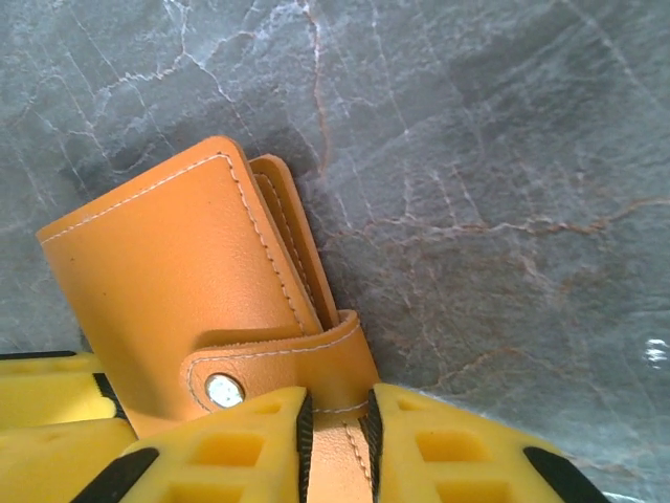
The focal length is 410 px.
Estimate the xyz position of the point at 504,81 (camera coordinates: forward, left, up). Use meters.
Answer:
(0.072, -0.029, 0.030)

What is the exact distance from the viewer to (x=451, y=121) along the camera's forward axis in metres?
0.077

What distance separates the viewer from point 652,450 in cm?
8.2

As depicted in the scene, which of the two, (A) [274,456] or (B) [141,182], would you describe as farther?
(B) [141,182]

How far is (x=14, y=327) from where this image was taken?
6.41 inches

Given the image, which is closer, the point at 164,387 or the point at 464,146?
the point at 464,146

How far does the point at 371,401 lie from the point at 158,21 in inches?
3.85

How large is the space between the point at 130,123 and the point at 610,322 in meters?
0.121

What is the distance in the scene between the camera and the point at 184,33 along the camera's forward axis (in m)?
0.093

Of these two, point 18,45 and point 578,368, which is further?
point 18,45

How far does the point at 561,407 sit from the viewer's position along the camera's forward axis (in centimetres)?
8.7

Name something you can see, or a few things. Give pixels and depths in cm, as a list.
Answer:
- closure strap (283, 356): 8.7 cm
- snap stud (222, 390): 9.3 cm

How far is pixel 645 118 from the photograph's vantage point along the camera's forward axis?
6.6 cm

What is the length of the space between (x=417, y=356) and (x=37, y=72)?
129 millimetres

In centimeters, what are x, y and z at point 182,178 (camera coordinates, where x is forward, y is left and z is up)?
(8.5, 3.3, 1.4)

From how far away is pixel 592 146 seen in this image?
0.070 meters

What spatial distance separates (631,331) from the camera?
0.253 ft

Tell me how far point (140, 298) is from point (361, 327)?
54 mm
